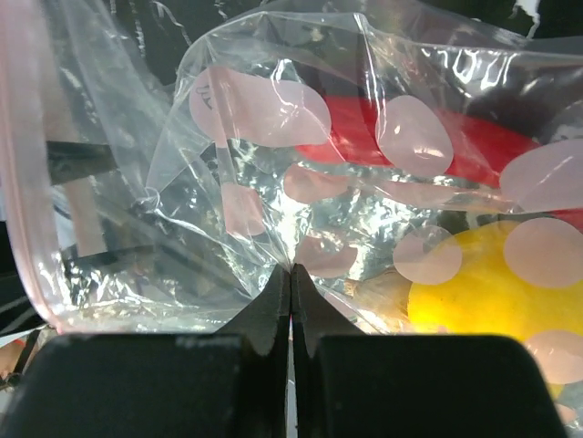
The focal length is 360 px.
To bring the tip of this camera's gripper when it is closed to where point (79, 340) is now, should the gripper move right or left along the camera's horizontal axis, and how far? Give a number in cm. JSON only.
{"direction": "left", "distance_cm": 1.9}

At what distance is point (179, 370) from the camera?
0.031 metres

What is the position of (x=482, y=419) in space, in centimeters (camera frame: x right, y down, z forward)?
(1.5, 1.6, 2.9)

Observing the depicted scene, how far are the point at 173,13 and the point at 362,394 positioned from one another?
0.841 ft

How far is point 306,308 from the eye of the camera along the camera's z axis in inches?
3.68

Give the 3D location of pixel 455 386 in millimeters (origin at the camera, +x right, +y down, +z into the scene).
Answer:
(14, 14, 30)

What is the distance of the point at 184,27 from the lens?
0.737ft

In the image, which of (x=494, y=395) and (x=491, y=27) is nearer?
(x=494, y=395)

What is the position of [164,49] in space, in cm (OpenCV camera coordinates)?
(-9.1, -12.0, 24.6)

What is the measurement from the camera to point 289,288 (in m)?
0.114

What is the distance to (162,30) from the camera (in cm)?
23.7

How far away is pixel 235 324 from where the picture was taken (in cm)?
8.4

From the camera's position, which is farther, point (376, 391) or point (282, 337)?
point (282, 337)

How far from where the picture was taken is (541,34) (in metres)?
0.128

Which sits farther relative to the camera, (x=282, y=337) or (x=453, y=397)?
(x=282, y=337)

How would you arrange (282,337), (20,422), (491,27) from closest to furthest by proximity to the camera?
1. (20,422)
2. (282,337)
3. (491,27)

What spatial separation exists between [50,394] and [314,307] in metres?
0.070

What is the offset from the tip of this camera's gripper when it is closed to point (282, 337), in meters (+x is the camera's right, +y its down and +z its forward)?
(-0.001, 0.004, -0.075)

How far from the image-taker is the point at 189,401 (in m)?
0.030

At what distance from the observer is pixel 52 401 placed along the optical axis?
30mm

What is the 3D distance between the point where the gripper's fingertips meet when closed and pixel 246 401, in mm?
108

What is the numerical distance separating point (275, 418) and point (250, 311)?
3.1cm

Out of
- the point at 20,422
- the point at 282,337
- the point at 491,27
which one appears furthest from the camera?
the point at 491,27
